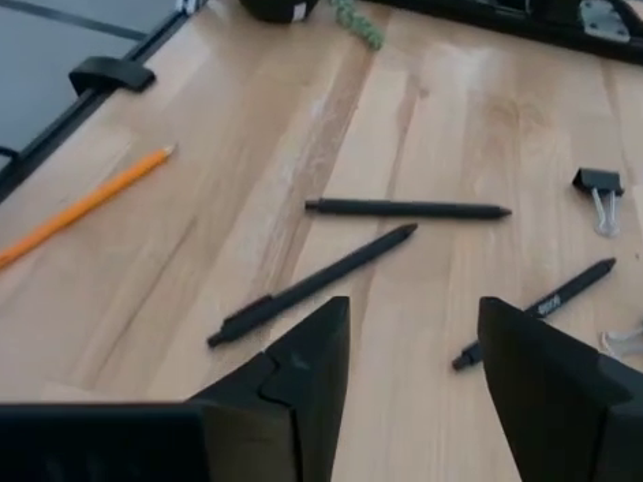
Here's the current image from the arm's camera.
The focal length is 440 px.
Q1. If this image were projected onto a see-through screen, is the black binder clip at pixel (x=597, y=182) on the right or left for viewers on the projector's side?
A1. Right

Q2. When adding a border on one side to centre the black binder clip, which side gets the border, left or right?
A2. Right

